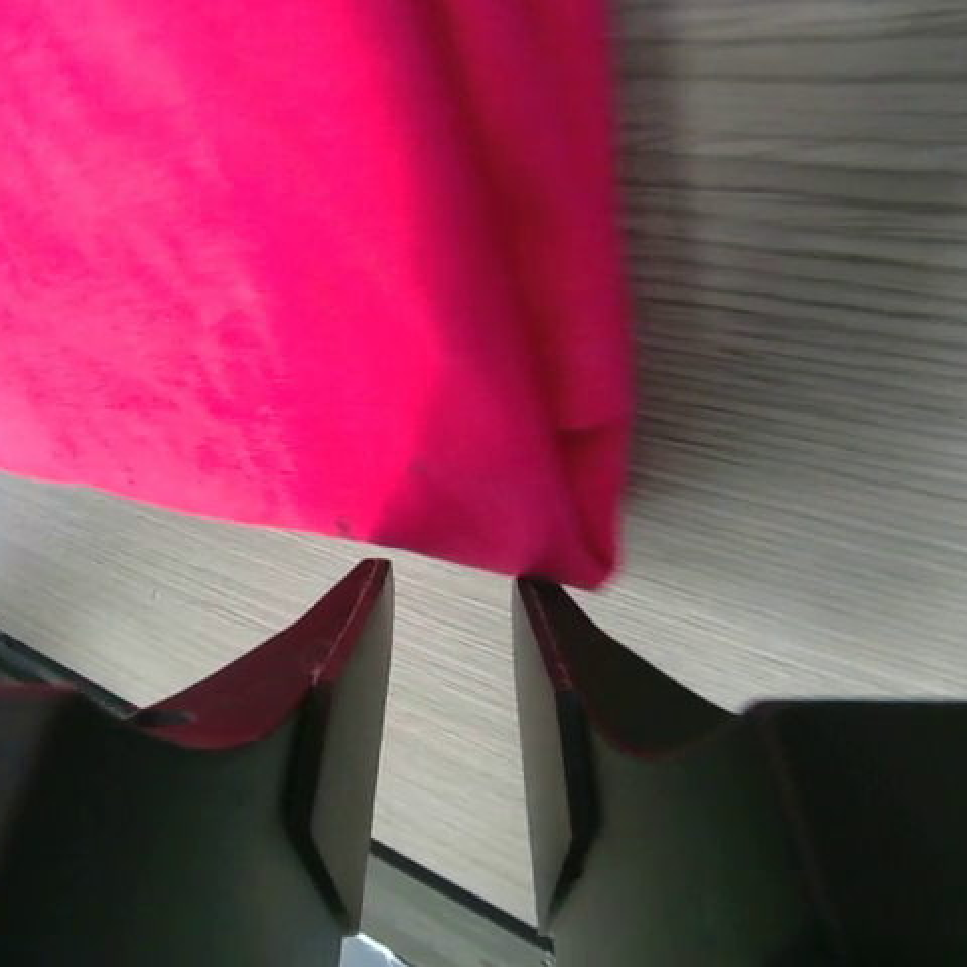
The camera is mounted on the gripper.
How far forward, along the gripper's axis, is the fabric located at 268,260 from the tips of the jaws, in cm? 1.3
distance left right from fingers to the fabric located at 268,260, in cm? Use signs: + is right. -2.5
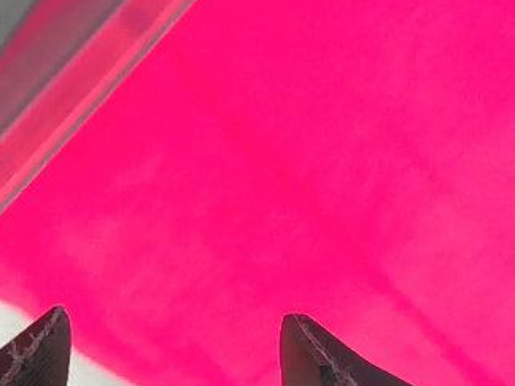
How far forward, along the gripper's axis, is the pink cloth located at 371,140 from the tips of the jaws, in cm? 17.7
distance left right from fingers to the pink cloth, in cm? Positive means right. +10.1
